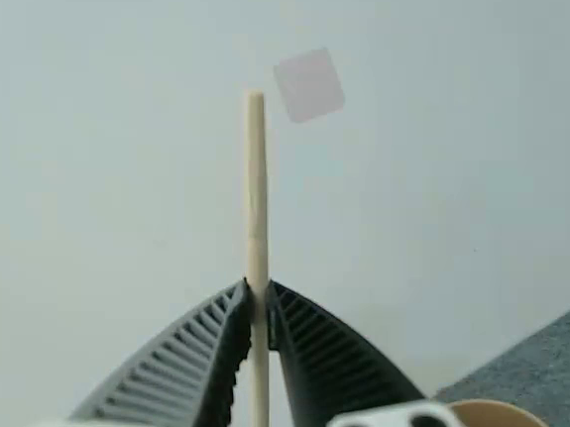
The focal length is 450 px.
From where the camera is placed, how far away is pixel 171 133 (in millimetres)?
394

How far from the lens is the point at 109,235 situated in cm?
40.4

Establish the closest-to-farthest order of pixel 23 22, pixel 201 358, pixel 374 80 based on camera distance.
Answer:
1. pixel 201 358
2. pixel 23 22
3. pixel 374 80

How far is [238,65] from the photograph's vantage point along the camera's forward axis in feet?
1.289

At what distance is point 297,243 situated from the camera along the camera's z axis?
0.441 metres

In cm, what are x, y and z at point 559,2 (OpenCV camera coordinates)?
(26.9, -20.7, 43.2)

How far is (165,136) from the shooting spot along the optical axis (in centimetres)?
39.3

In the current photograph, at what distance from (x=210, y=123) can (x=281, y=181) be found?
0.084m

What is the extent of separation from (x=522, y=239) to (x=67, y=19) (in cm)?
49.0

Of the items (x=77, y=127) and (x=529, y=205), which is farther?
(x=529, y=205)

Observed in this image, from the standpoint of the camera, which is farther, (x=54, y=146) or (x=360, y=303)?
(x=360, y=303)

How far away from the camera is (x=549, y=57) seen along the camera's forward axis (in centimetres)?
44.5

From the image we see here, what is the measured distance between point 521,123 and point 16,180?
47.8 centimetres

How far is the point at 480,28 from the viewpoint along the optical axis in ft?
1.395

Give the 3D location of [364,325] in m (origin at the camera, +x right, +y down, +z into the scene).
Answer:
(0.085, 0.120, 0.480)

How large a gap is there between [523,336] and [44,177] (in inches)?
20.99

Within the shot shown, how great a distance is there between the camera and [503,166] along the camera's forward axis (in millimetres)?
464

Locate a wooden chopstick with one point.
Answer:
(257, 189)
